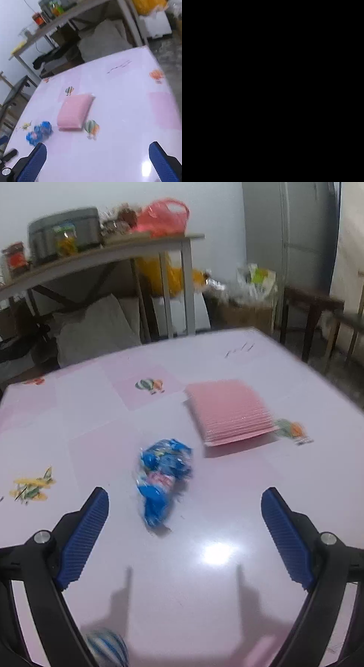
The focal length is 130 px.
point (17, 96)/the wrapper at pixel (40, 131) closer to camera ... the wrapper at pixel (40, 131)
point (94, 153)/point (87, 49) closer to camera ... point (94, 153)
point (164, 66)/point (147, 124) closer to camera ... point (147, 124)
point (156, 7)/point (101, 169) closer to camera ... point (101, 169)
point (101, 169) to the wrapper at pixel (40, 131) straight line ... 22.7 centimeters
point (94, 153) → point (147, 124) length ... 12.5 centimeters
